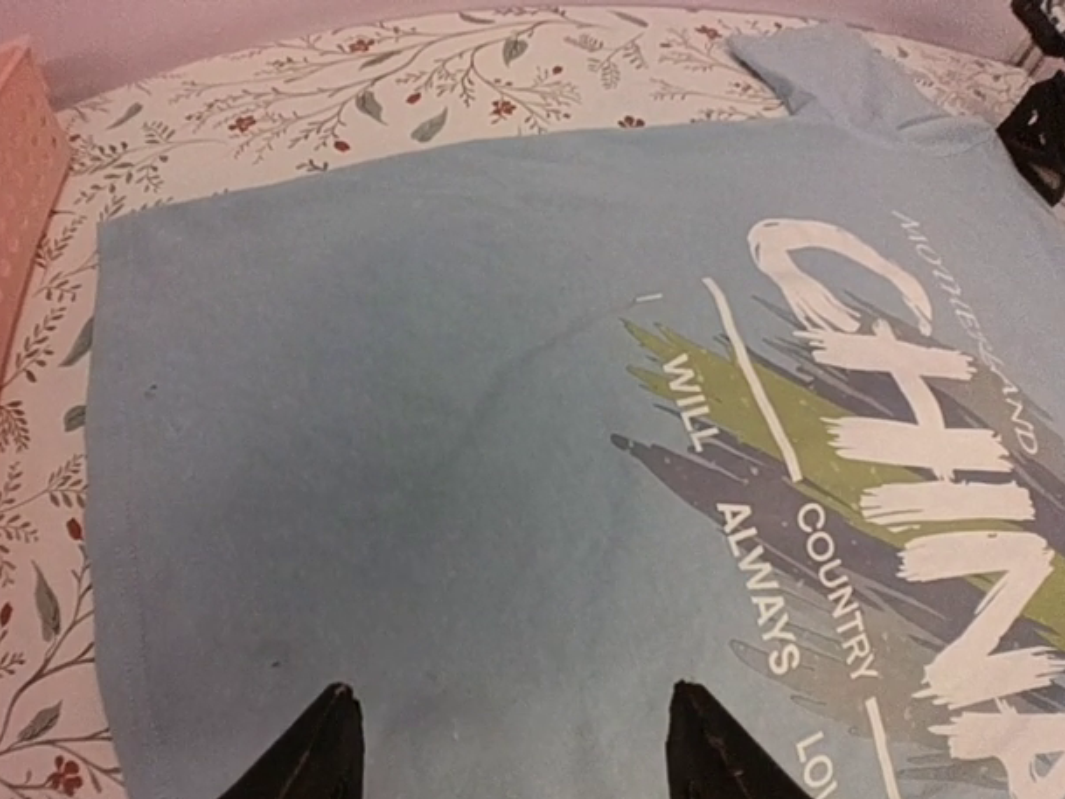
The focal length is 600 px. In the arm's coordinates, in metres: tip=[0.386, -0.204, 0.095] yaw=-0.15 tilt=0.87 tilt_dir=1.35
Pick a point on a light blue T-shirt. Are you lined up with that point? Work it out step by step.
Light blue T-shirt: at (502, 436)
Where the gripper would land, going straight down: (493, 690)
Offset right in the picture ≈ 0.003 m
Offset up in the picture ≈ 0.088 m
Picture right, in the arm's axes = (cos(yaw), sin(yaw)) = (cos(-0.15), sin(-0.15)) = (0.989, -0.149)
Picture up, in the arm's axes = (-sin(yaw), cos(yaw)) = (0.149, 0.989)
Move = offset right × picture right + offset up × picture up = 0.003 × (0.989, -0.149) + 0.088 × (0.149, 0.989) = (0.016, 0.087) m
Target = tip + move = (0.386, -0.204) + (0.016, 0.087) = (0.402, -0.117) m
Length of the move = √(0.016² + 0.087²) = 0.088 m
Lined up (within 0.02 m)? 0.088 ≥ 0.02, so no
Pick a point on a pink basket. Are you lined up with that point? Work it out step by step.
Pink basket: at (16, 184)
Where the gripper would land, going straight down: (493, 690)
Offset right in the picture ≈ -0.242 m
Offset up in the picture ≈ 0.198 m
Picture right, in the arm's axes = (cos(yaw), sin(yaw)) = (cos(-0.15), sin(-0.15)) = (0.989, -0.149)
Picture up, in the arm's axes = (-sin(yaw), cos(yaw)) = (0.149, 0.989)
Move = offset right × picture right + offset up × picture up = -0.242 × (0.989, -0.149) + 0.198 × (0.149, 0.989) = (-0.210, 0.232) m
Target = tip + move = (0.386, -0.204) + (-0.210, 0.232) = (0.176, 0.028) m
Length of the move = √((-0.210)² + 0.232²) = 0.313 m
Lined up (within 0.02 m)? 0.313 ≥ 0.02, so no
